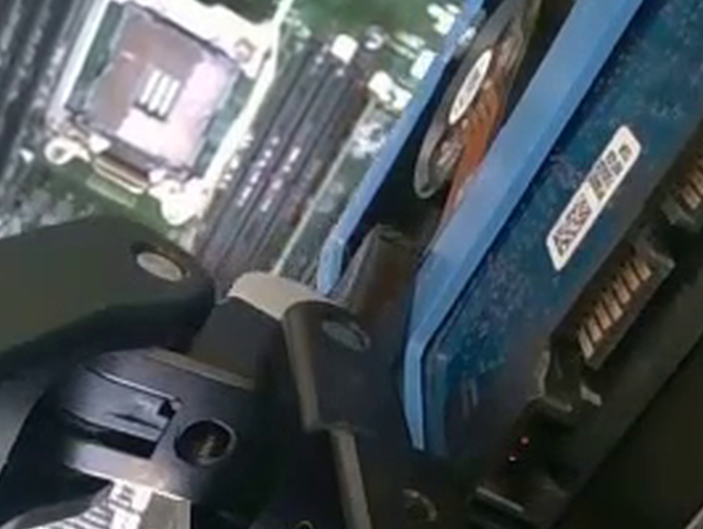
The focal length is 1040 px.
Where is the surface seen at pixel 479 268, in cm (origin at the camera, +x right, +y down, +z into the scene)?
(1.5, 0.1, 12.0)

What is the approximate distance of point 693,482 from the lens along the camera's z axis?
93mm

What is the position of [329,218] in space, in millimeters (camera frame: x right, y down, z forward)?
(-9, -20, 483)

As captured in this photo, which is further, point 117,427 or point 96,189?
point 96,189

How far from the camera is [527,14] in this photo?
0.149 m

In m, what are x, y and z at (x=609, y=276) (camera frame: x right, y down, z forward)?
(0.024, 0.001, 0.096)

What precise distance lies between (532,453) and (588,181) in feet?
0.092

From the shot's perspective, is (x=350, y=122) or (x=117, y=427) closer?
(x=117, y=427)

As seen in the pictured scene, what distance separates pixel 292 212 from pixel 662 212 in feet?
1.293

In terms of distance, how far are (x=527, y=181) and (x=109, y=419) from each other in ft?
0.169

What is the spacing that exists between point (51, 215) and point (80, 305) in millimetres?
413

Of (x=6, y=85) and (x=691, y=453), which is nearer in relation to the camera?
(x=691, y=453)

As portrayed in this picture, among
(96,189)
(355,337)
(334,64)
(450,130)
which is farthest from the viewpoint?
(96,189)

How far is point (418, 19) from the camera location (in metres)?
0.445

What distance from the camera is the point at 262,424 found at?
0.343 feet

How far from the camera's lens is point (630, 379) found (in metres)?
0.093

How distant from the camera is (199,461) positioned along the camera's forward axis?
105 millimetres

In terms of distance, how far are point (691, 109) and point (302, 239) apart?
0.398m

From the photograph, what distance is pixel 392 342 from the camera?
124mm

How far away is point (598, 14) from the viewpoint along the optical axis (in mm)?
114

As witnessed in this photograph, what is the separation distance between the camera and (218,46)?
0.453 m

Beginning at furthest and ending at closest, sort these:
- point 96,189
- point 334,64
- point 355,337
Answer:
point 96,189 → point 334,64 → point 355,337
